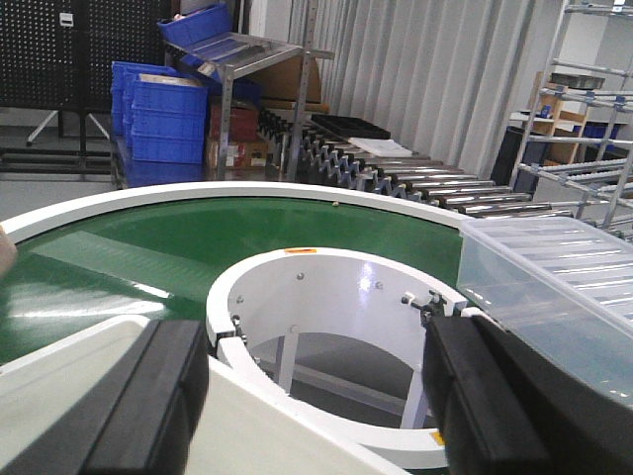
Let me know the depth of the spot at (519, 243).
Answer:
Approx. 1182 mm.
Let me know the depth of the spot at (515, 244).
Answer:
Approx. 1172 mm.
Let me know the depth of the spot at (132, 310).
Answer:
Approx. 975 mm.
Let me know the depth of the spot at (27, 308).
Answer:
Approx. 935 mm.
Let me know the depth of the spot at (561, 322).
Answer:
Approx. 967 mm.
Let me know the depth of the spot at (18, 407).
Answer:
Approx. 475 mm.
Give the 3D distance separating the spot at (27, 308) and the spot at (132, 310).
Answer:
Approx. 186 mm.
